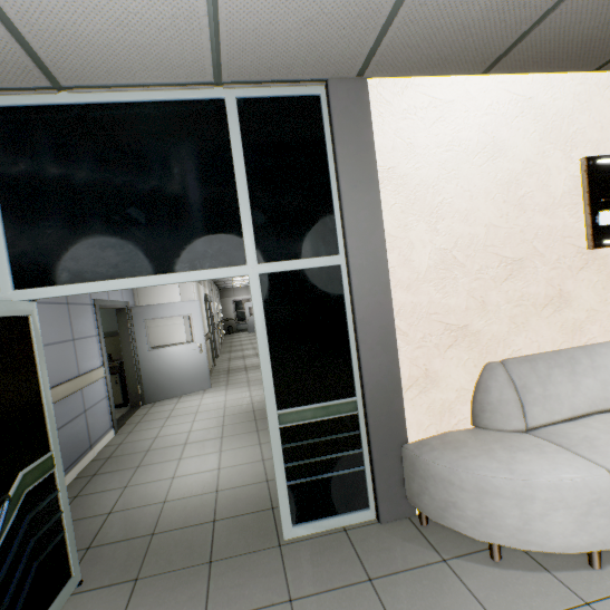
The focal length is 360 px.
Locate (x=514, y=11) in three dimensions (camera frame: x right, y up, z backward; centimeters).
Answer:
(123, 173, -224)

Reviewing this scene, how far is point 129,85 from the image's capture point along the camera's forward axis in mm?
2379

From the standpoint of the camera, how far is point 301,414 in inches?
104

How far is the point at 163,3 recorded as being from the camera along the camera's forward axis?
1.80 m

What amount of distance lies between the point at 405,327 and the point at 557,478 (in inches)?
49.9

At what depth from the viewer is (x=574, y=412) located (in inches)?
105

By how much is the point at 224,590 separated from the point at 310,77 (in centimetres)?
346

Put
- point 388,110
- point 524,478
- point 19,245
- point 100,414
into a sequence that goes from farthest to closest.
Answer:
1. point 100,414
2. point 388,110
3. point 19,245
4. point 524,478

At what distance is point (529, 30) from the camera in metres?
2.45

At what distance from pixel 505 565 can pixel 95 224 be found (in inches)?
134

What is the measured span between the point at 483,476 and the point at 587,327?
1.79m

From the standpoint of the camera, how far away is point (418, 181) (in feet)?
9.12

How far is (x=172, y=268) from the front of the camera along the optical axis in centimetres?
249

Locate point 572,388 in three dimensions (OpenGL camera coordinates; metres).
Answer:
(1.98, -0.63, -2.70)

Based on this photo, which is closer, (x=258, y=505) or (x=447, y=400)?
(x=447, y=400)

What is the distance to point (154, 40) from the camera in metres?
2.02

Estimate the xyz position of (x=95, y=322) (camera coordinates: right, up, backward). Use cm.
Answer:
(-329, -29, -547)

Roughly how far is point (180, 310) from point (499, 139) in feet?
21.6

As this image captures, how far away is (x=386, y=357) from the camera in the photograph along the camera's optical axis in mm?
2681

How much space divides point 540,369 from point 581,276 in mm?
950

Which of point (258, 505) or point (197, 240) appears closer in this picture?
point (197, 240)

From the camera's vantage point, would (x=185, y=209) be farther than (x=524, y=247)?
No

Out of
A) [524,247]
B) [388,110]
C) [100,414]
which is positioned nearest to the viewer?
[388,110]
